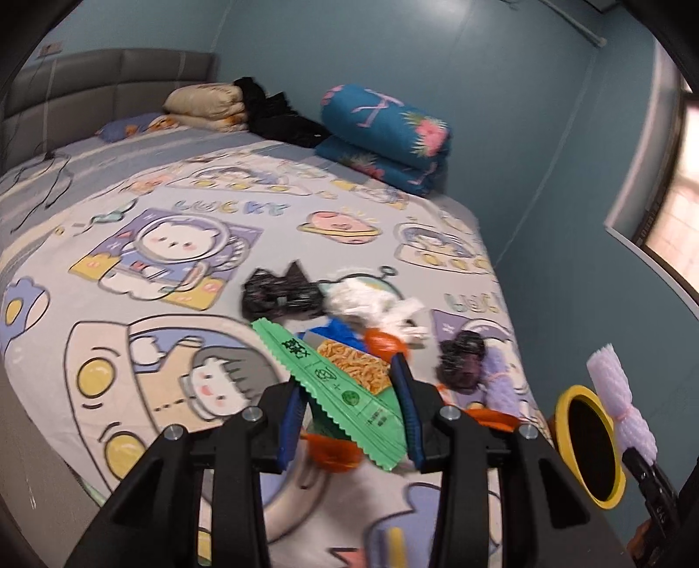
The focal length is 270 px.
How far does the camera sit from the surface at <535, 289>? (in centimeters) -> 106.2 cm from the camera.
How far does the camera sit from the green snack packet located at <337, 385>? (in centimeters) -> 11.0 cm from the camera.
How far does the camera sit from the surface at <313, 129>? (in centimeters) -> 140.8 cm from the camera.
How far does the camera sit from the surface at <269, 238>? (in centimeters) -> 46.4 cm from the camera.
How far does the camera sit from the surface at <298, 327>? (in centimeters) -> 32.6 cm from the camera.
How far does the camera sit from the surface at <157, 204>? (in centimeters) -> 43.7 cm from the camera.
